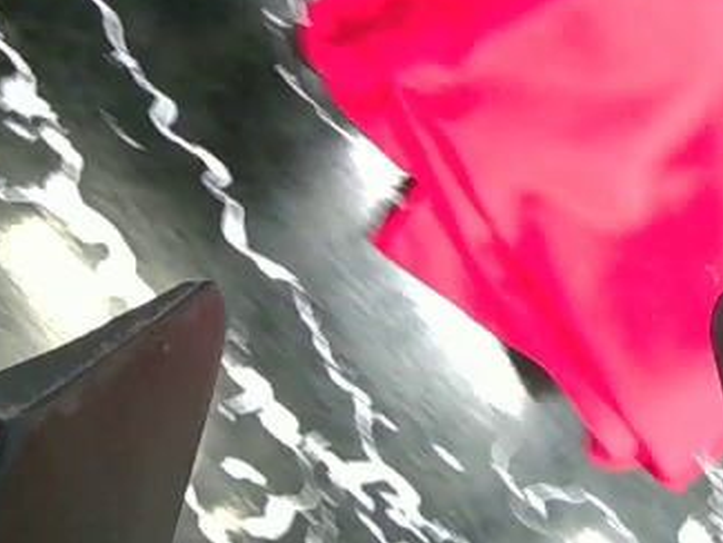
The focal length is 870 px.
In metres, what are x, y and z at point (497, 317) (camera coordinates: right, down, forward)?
(0.045, 0.015, 0.282)

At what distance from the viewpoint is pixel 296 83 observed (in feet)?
0.854

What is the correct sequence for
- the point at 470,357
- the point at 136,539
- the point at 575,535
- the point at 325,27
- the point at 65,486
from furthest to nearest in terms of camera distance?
the point at 575,535, the point at 470,357, the point at 325,27, the point at 136,539, the point at 65,486

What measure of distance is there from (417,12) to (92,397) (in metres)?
0.165

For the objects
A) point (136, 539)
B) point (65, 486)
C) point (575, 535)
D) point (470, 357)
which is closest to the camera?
point (65, 486)

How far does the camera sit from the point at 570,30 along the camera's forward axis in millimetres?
229

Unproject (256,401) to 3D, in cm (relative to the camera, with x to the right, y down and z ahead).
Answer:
(-3.2, 4.1, 28.8)

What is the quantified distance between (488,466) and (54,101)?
0.612 ft

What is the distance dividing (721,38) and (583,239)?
0.074m

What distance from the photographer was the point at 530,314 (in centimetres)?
27.1

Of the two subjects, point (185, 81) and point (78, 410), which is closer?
point (78, 410)

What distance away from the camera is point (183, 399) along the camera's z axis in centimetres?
13.7

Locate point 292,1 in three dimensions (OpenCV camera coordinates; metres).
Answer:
(-0.020, -0.079, 0.253)

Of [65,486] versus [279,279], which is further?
[279,279]

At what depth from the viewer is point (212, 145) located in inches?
10.27

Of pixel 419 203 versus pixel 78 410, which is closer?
pixel 78 410

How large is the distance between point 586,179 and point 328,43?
86 mm

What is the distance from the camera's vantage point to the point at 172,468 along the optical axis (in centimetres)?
13.4

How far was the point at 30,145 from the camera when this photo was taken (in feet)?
0.824

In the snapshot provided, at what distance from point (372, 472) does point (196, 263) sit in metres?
0.095

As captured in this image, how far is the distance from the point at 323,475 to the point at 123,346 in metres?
0.194

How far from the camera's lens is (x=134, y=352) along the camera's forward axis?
0.385 ft

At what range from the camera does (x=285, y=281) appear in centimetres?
27.8
